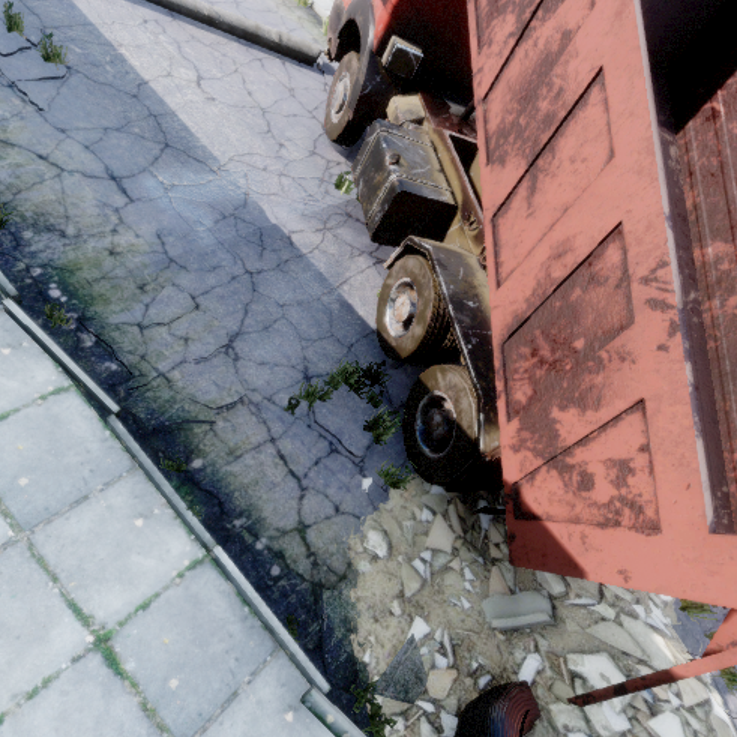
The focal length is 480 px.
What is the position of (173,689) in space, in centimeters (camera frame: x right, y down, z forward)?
(-147, 243, 337)

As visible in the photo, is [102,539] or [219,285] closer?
[102,539]

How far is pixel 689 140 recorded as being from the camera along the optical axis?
603 centimetres

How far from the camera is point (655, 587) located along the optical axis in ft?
9.12

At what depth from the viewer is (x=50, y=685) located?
3.07m

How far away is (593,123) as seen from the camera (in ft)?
11.7

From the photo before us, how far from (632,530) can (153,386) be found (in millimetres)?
4179

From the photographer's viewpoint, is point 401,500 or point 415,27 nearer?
point 401,500

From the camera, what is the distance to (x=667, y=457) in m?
2.82

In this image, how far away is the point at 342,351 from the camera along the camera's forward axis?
6027 mm

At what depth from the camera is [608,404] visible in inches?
125

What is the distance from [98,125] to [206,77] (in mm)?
2440

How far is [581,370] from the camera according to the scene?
3.38 metres

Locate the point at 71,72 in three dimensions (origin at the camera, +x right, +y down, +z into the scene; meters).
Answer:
(-4.05, -3.98, 6.62)

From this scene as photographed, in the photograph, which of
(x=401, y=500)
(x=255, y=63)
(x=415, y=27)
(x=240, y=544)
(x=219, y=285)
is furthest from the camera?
(x=255, y=63)

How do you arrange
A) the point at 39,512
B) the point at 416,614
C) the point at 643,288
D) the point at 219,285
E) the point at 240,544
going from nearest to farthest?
1. the point at 643,288
2. the point at 39,512
3. the point at 240,544
4. the point at 416,614
5. the point at 219,285

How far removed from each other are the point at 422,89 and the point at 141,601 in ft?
24.3

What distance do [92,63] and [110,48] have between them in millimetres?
569

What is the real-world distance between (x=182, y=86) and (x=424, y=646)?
8.34 m

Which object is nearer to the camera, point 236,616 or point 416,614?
point 236,616

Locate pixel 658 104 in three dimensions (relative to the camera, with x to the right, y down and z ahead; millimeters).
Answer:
(3392, -3080, 6132)

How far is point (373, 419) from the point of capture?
5.26m

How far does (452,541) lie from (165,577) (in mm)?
2908
